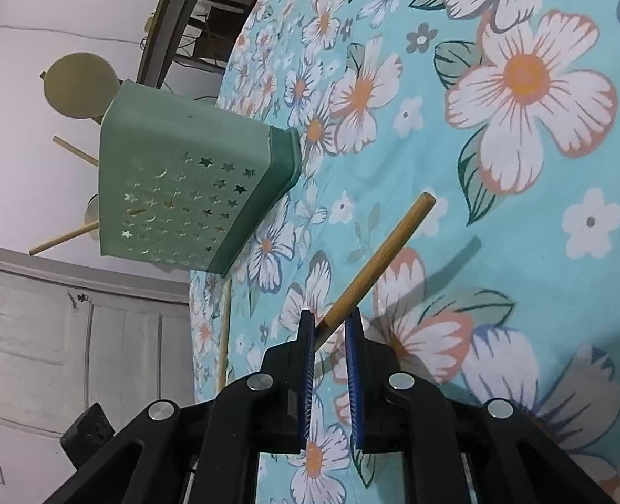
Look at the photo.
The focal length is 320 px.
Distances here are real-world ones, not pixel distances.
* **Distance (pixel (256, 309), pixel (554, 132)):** 22.1cm
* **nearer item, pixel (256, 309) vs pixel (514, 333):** pixel (514, 333)
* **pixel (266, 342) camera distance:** 21.8cm
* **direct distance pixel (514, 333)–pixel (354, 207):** 9.8cm
